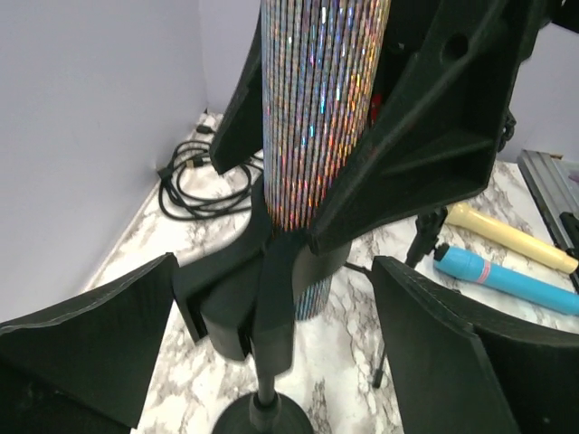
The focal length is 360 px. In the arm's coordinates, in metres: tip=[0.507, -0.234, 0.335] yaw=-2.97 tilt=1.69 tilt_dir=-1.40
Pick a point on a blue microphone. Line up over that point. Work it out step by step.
Blue microphone: at (457, 262)
Going straight down, the gripper lands at: (276, 265)
Gap right in the image ≈ 0.264 m
Gap up in the image ≈ 0.239 m
Image right, in the arm's axes = (cos(yaw), sin(yaw)) = (cos(-2.97), sin(-2.97)) = (-0.985, -0.171)
Image up, in the arm's axes = (-sin(yaw), cos(yaw)) = (0.171, -0.985)
Move = gap right · image right + gap up · image up = 0.264 · (-0.985, -0.171) + 0.239 · (0.171, -0.985) = (-0.219, -0.281) m
Target = tip + move = (0.507, -0.234) + (-0.219, -0.281) = (0.288, -0.515) m
Distance to move = √((-0.219)² + (-0.281)²) = 0.356 m
Already lined up (within 0.02 m)? 0.356 ≥ 0.02, so no
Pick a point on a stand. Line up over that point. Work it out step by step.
Stand: at (429, 223)
Going straight down, the gripper lands at: (276, 265)
Gap right in the image ≈ 0.152 m
Gap up in the image ≈ 0.161 m
Image right, in the arm's axes = (cos(yaw), sin(yaw)) = (cos(-2.97), sin(-2.97)) = (-0.985, -0.171)
Image up, in the arm's axes = (-sin(yaw), cos(yaw)) = (0.171, -0.985)
Move = gap right · image right + gap up · image up = 0.152 · (-0.985, -0.171) + 0.161 · (0.171, -0.985) = (-0.122, -0.185) m
Target = tip + move = (0.507, -0.234) + (-0.122, -0.185) = (0.385, -0.419) m
Distance to move = √((-0.122)² + (-0.185)²) = 0.222 m
Already lined up (within 0.02 m)? 0.222 ≥ 0.02, so no
